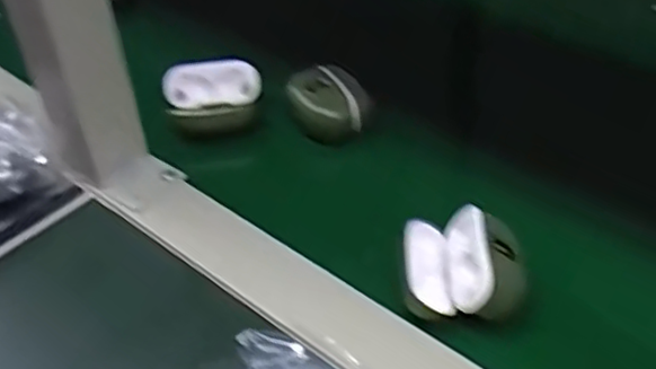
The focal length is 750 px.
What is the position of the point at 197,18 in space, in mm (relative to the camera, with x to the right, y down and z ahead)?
(-123, -157, 715)

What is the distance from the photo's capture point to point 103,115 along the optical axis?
1.451 ft

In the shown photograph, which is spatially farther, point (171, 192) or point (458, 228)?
point (171, 192)

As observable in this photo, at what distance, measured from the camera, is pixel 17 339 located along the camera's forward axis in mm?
383

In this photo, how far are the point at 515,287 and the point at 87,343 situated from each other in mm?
218

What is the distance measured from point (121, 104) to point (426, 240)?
0.20 metres

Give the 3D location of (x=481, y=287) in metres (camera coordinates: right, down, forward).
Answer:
(0.072, 0.048, 0.352)

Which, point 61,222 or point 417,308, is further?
point 61,222

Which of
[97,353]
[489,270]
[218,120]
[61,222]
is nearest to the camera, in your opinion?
[489,270]

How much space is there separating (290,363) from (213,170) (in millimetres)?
193

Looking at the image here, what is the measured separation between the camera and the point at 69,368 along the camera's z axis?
15.10 inches

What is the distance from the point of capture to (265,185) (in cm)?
54.2

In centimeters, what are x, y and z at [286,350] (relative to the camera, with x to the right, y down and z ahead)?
(-1.9, 7.8, 35.5)

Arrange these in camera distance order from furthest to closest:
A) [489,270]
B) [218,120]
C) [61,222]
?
[218,120] → [61,222] → [489,270]

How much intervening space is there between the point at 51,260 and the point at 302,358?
15.8cm

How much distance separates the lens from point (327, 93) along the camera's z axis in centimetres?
48.1

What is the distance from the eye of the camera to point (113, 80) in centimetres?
43.7

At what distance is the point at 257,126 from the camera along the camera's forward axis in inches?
19.66

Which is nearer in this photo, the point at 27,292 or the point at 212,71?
the point at 27,292

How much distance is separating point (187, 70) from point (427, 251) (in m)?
0.22

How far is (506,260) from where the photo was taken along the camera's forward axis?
1.197ft

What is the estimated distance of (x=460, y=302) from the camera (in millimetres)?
363

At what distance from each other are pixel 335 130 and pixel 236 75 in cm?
8.3
